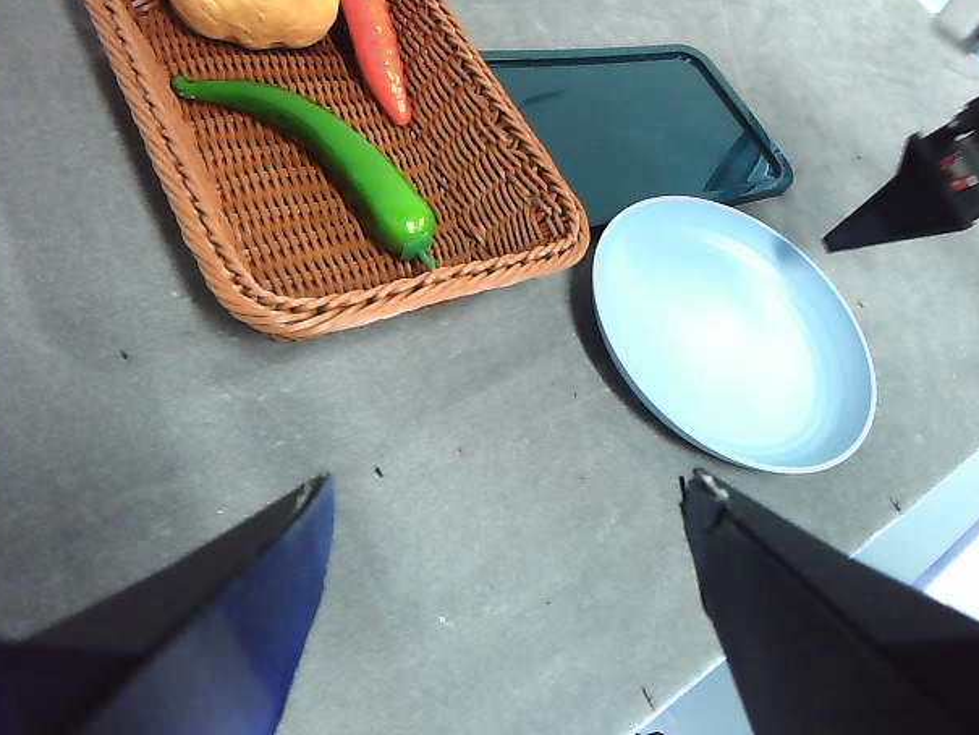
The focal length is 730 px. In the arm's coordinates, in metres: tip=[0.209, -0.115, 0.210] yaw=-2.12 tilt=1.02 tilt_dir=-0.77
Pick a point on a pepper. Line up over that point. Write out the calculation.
Pepper: pixel (314, 140)
Spot straight below the gripper: (346, 704)
Gap right in the image ≈ -0.057 m
Gap up in the image ≈ 0.260 m
Image right, in the arm's axes = (cos(yaw), sin(yaw)) = (cos(-2.12), sin(-2.12)) = (-0.522, -0.853)
Image up, in the arm's axes = (-sin(yaw), cos(yaw)) = (0.853, -0.522)
Move = gap right × image right + gap up × image up = -0.057 × (-0.522, -0.853) + 0.260 × (0.853, -0.522) = (0.252, -0.087) m
New position = tip + move = (0.209, -0.115) + (0.252, -0.087) = (0.461, -0.202) m
Length of the move = √(0.252² + (-0.087)²) = 0.267 m
Lined up already (within 0.02 m)? 0.267 ≥ 0.02, so no
